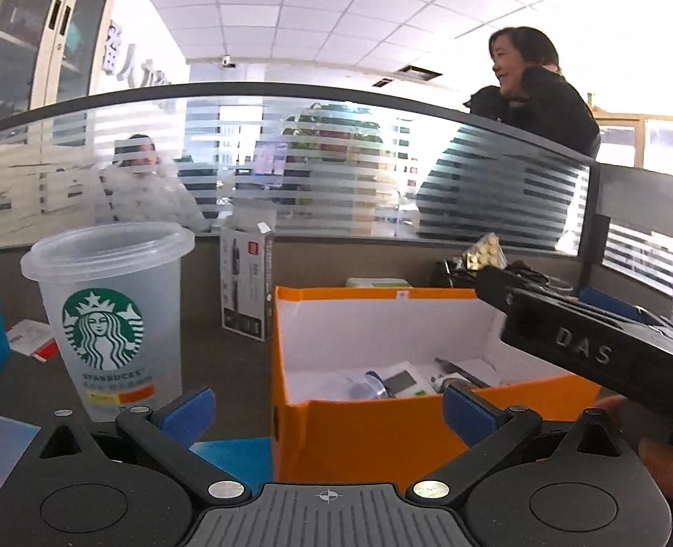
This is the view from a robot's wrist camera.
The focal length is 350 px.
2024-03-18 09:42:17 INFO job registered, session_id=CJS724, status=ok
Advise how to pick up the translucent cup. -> Grip it gently around its sides, since thin plastic can buckle if squeezed too hard.
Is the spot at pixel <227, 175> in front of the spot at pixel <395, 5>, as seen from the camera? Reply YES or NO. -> YES
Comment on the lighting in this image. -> The background is very bright and washed out near the windows, while the desk area is darker.
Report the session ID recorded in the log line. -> CJS724
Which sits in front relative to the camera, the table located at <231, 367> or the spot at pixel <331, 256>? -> Closer: the table located at <231, 367>
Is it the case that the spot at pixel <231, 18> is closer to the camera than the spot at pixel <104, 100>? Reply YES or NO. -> NO
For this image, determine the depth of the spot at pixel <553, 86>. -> The camera is 56 cm from the spot at pixel <553, 86>.
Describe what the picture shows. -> A gripper is poised over an office desk holding a translucent Starbucks cup and an orange open box with small items inside, with two people visible beyond a partition.
